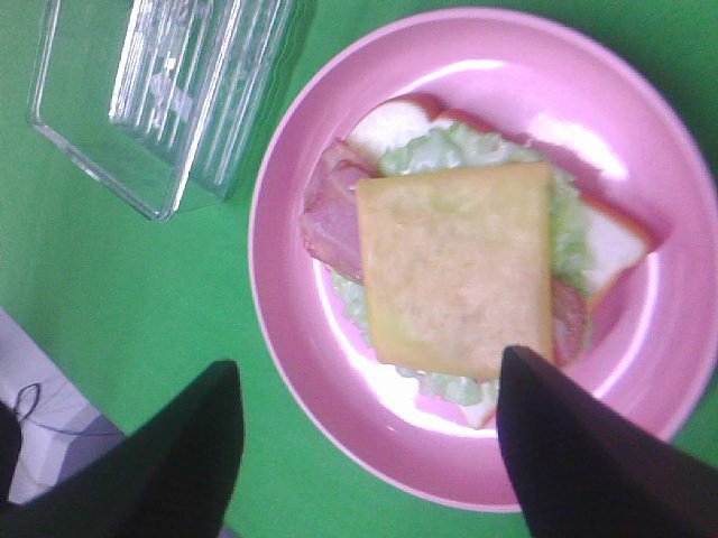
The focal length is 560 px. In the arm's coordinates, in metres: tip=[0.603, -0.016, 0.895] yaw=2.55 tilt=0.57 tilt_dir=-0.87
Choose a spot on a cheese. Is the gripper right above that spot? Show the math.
Cheese: at (457, 251)
Spot straight below the gripper: (512, 274)
Gap right in the image ≈ -0.024 m
Gap up in the image ≈ 0.007 m
Image right, in the arm's axes = (cos(yaw), sin(yaw)) = (cos(2.55), sin(2.55)) = (-0.830, 0.558)
Image up, in the arm's axes = (-sin(yaw), cos(yaw)) = (-0.558, -0.830)
Move = gap right · image right + gap up · image up = -0.024 · (-0.830, 0.558) + 0.007 · (-0.558, -0.830) = (0.016, -0.019) m
Goal = tip + move = (0.603, -0.016) + (0.016, -0.019) = (0.619, -0.035) m
Distance to move = √(0.016² + (-0.019)²) = 0.025 m
Lined up (within 0.02 m)? 0.025 ≥ 0.02, so no
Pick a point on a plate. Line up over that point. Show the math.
Plate: at (517, 70)
Spot straight below the gripper: (512, 274)
Gap right in the image ≈ -0.011 m
Gap up in the image ≈ 0.079 m
Image right, in the arm's axes = (cos(yaw), sin(yaw)) = (cos(2.55), sin(2.55)) = (-0.830, 0.558)
Image up, in the arm's axes = (-sin(yaw), cos(yaw)) = (-0.558, -0.830)
Move = gap right · image right + gap up · image up = -0.011 · (-0.830, 0.558) + 0.079 · (-0.558, -0.830) = (-0.035, -0.072) m
Goal = tip + move = (0.603, -0.016) + (-0.035, -0.072) = (0.568, -0.088) m
Distance to move = √((-0.035)² + (-0.072)²) = 0.080 m
Already lined up (within 0.02 m)? 0.080 ≥ 0.02, so no
